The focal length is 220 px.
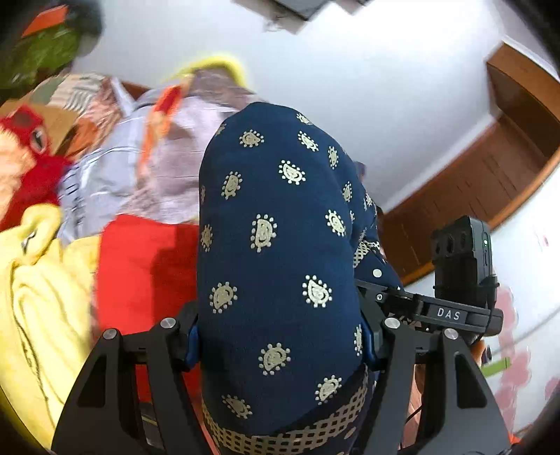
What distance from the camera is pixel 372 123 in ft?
4.444

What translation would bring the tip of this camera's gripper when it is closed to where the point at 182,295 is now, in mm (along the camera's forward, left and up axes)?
(92, 115, -47)

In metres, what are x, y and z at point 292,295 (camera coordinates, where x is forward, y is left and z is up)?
(0.074, -0.004, -0.025)

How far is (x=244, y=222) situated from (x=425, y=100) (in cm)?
183.4

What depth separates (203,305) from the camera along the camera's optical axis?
0.267 feet

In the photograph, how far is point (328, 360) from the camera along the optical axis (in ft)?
0.215

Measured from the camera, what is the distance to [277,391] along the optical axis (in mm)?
61

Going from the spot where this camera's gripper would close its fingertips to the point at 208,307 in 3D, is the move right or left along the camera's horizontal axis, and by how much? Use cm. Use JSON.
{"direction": "left", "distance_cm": 2.9}

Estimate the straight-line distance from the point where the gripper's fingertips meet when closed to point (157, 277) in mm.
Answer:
167

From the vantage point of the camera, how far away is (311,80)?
1066mm

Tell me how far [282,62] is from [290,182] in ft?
4.081

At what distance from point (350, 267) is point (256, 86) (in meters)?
1.288

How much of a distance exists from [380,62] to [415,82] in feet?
1.112

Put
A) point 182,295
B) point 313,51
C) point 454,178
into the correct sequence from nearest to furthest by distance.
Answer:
point 182,295 → point 313,51 → point 454,178

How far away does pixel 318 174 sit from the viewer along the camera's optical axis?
0.331 feet

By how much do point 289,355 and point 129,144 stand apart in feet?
1.231

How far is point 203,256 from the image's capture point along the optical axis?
3.57 inches

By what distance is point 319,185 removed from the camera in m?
0.098

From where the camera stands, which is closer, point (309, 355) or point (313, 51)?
point (309, 355)

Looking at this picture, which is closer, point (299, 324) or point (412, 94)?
point (299, 324)

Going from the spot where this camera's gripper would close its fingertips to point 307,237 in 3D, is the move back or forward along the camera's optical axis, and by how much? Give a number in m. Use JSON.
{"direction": "back", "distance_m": 0.046}

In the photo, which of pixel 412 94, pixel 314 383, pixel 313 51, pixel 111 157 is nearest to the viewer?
pixel 314 383

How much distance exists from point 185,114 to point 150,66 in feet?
3.375

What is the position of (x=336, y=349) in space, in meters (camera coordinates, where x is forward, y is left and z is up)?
(0.068, -0.021, -0.046)

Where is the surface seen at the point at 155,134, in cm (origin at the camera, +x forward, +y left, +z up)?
(29.7, 21.4, 15.4)

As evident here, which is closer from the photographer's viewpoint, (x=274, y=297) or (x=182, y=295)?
(x=274, y=297)

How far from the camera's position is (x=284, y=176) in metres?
0.094
